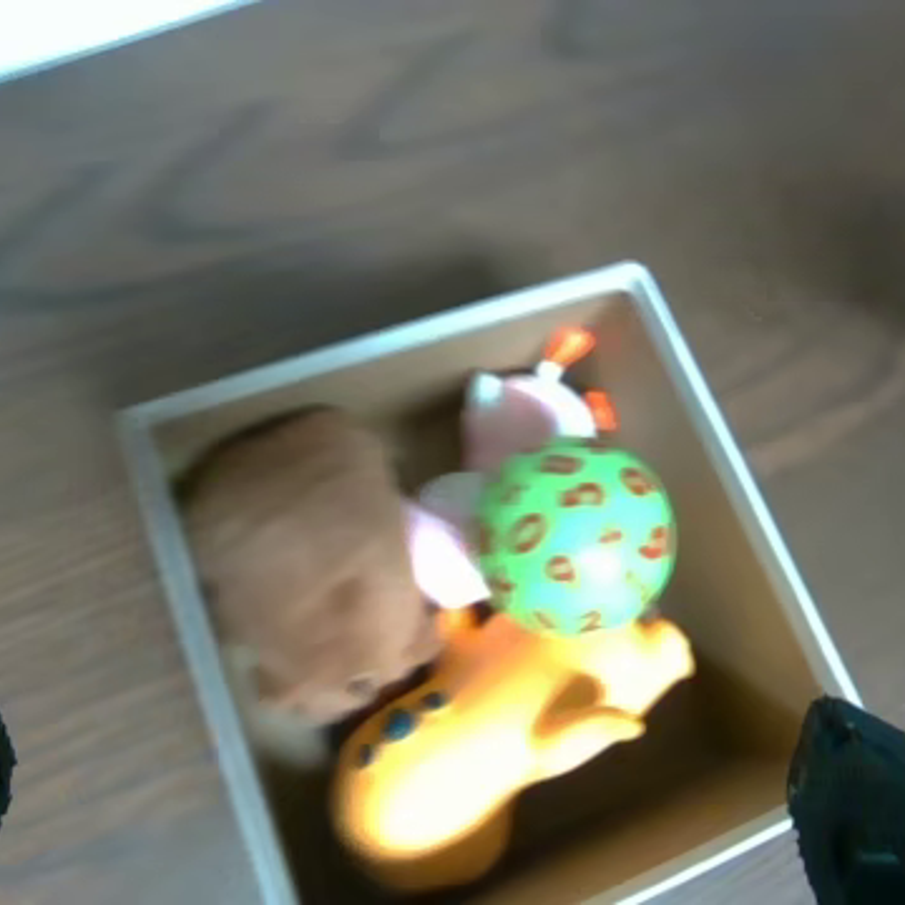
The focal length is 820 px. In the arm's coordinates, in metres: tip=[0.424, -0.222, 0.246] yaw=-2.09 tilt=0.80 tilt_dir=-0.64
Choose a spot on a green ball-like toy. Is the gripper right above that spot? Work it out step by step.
Green ball-like toy: at (576, 524)
Spot straight below the gripper: (304, 739)
Error right in the image ≈ 0.082 m
Error up in the image ≈ 0.066 m
Image right, in the arm's axes = (cos(yaw), sin(yaw)) = (cos(-2.09), sin(-2.09)) = (-0.496, -0.868)
Image up, in the arm's axes = (-sin(yaw), cos(yaw)) = (0.868, -0.496)
Move = error right * image right + error up * image up = 0.082 * (-0.496, -0.868) + 0.066 * (0.868, -0.496) = (0.017, -0.104) m
New position = tip + move = (0.424, -0.222) + (0.017, -0.104) = (0.441, -0.326) m
Length of the move = sqrt(0.017^2 + (-0.104)^2) = 0.105 m
Lined up (within 0.02 m)? 0.105 >= 0.02, so no
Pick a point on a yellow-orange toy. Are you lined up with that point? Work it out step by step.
Yellow-orange toy: at (534, 700)
Spot straight below the gripper: (304, 739)
Error right in the image ≈ 0.076 m
Error up in the image ≈ 0.014 m
Image right, in the arm's axes = (cos(yaw), sin(yaw)) = (cos(-2.09), sin(-2.09)) = (-0.496, -0.868)
Image up, in the arm's axes = (-sin(yaw), cos(yaw)) = (0.868, -0.496)
Move = error right * image right + error up * image up = 0.076 * (-0.496, -0.868) + 0.014 * (0.868, -0.496) = (-0.026, -0.073) m
New position = tip + move = (0.424, -0.222) + (-0.026, -0.073) = (0.398, -0.295) m
Length of the move = sqrt((-0.026)^2 + (-0.073)^2) = 0.077 m
Lined up (within 0.02 m)? 0.077 >= 0.02, so no
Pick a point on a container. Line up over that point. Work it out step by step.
Container: at (672, 803)
Spot straight below the gripper: (304, 739)
Error right in the image ≈ 0.138 m
Error up in the image ≈ -0.022 m
Image right, in the arm's axes = (cos(yaw), sin(yaw)) = (cos(-2.09), sin(-2.09)) = (-0.496, -0.868)
Image up, in the arm's axes = (-sin(yaw), cos(yaw)) = (0.868, -0.496)
Move = error right * image right + error up * image up = 0.138 * (-0.496, -0.868) + (-0.022) * (0.868, -0.496) = (-0.088, -0.109) m
New position = tip + move = (0.424, -0.222) + (-0.088, -0.109) = (0.336, -0.331) m
Length of the move = sqrt((-0.088)^2 + (-0.109)^2) = 0.140 m
Lined up to begin with (within 0.02 m)? 0.140 >= 0.02, so no
